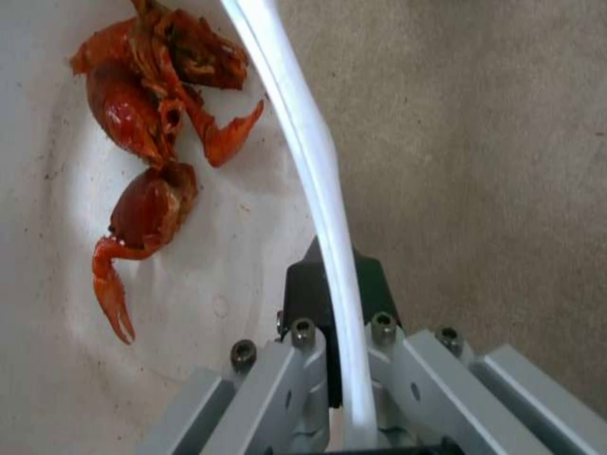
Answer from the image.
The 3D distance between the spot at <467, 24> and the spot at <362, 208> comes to 36.7 centimetres.
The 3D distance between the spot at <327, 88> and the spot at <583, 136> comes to 51.3 centimetres.
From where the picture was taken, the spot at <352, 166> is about 77.2 centimetres away.
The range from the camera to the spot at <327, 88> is 74.9 centimetres.
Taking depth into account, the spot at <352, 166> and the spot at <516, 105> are 34.8 centimetres apart.
